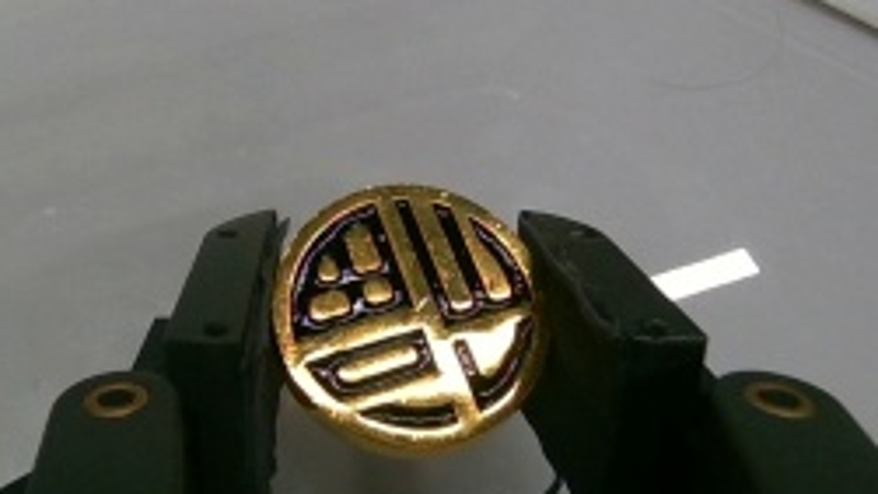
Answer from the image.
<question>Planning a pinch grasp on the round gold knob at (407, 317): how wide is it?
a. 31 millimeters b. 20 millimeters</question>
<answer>a.</answer>
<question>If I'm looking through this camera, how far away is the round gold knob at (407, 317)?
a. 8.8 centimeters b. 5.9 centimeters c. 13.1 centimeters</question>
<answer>a.</answer>
